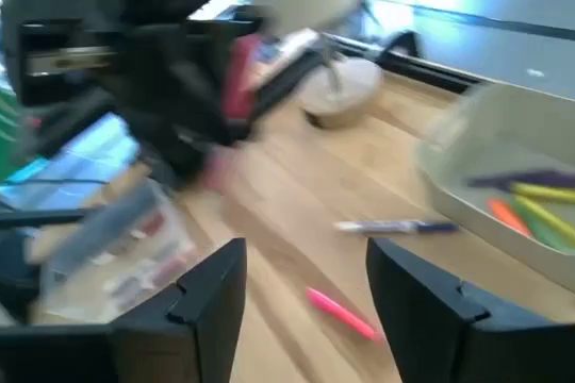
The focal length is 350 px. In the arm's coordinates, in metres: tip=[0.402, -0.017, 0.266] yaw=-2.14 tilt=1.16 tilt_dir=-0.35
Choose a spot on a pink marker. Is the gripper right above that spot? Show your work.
Pink marker: pixel (317, 298)
Spot straight below the gripper: below the picture
Error right in the picture ≈ -0.091 m
Error up in the picture ≈ 0.112 m
Picture right, in the arm's axes = (cos(yaw), sin(yaw)) = (cos(-2.14), sin(-2.14)) = (-0.539, -0.842)
Picture up, in the arm's axes = (-sin(yaw), cos(yaw)) = (0.842, -0.539)
Move = error right × picture right + error up × picture up = -0.091 × (-0.539, -0.842) + 0.112 × (0.842, -0.539) = (0.143, 0.016) m
New position = tip + move = (0.402, -0.017) + (0.143, 0.016) = (0.545, -0.001) m
Distance to move = √(0.143² + 0.016²) = 0.144 m
Lined up (within 0.02 m)? 0.144 ≥ 0.02, so no
